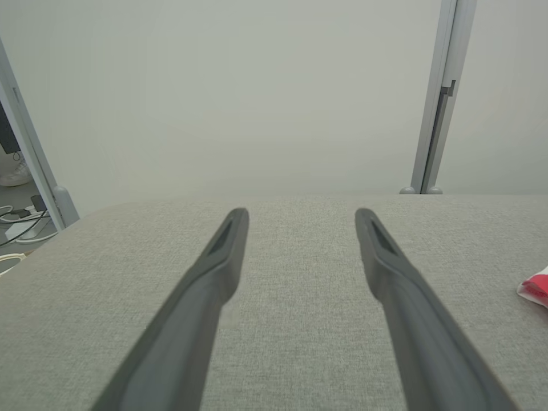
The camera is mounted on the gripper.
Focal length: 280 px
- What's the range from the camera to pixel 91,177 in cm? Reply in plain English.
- It's roughly 79.6 cm from the lens.
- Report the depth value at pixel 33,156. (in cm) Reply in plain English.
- Pixel 33,156 sits about 83.0 cm away.
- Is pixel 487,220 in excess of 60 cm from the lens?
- Nope
